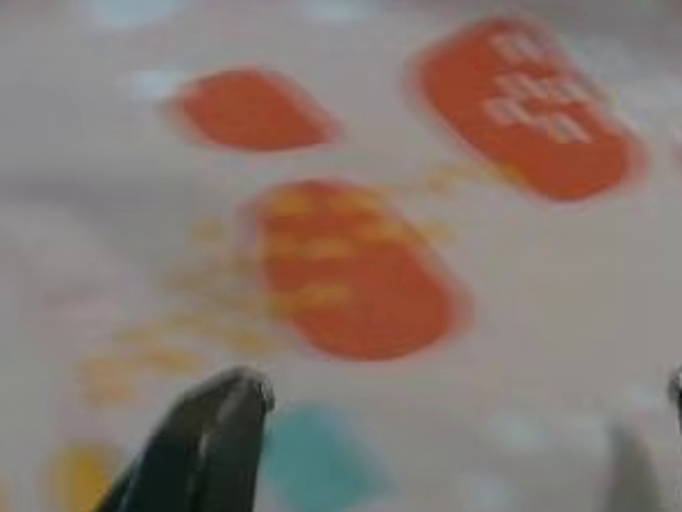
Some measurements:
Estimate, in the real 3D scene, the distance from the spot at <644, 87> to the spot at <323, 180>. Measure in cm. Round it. 8
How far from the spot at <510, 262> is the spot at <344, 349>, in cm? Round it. 4
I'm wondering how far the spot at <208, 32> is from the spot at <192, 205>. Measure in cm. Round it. 5
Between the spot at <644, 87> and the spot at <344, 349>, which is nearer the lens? spot at <344, 349>
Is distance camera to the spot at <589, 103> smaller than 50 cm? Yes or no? yes
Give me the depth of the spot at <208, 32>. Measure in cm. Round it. 22
